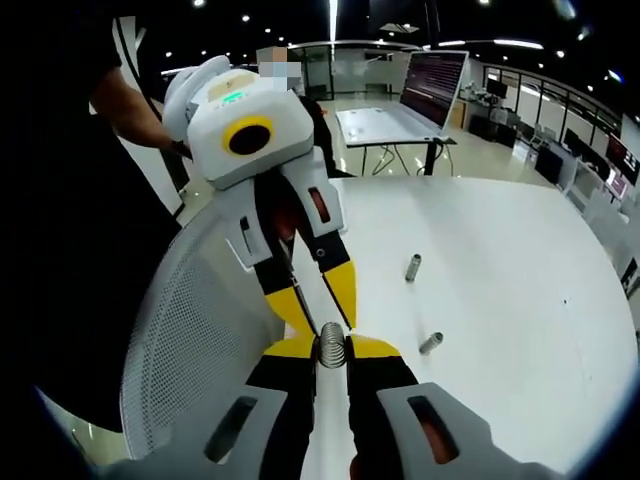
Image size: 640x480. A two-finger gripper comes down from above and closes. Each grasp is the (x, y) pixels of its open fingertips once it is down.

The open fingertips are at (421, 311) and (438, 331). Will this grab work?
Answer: No

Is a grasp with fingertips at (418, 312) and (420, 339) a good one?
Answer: No

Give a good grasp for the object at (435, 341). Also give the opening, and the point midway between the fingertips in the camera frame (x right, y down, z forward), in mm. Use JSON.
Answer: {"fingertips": [[421, 334], [439, 354]], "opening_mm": 38, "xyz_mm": [131, 129, 229]}

